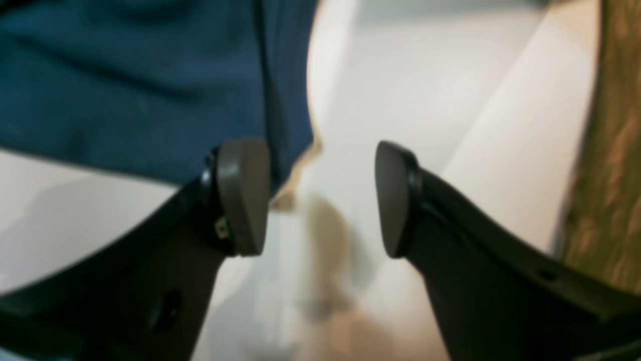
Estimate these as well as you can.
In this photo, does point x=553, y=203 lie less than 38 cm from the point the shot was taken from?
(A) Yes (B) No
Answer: (A)
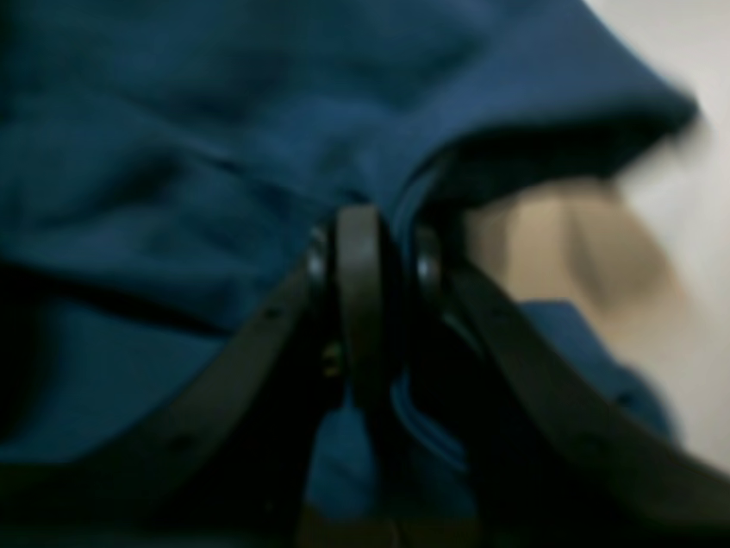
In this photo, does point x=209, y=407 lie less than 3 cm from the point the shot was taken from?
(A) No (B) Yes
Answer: (A)
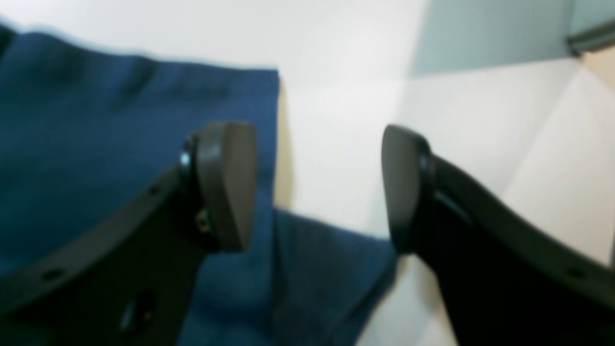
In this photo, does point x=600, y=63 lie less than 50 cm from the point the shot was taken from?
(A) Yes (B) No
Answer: (A)
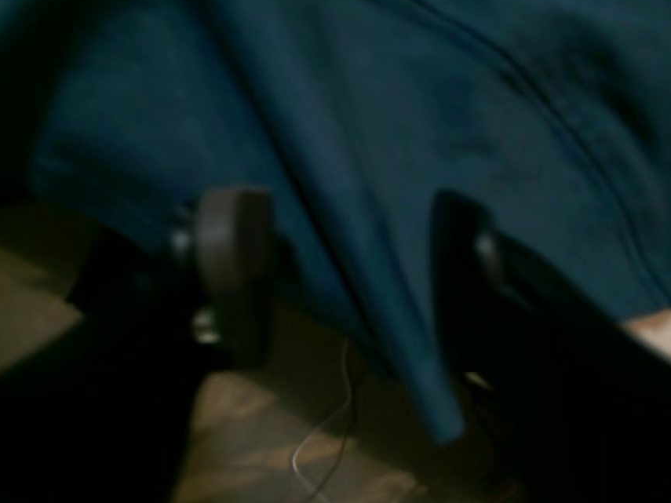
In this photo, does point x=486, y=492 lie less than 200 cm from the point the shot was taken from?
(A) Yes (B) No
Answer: (A)
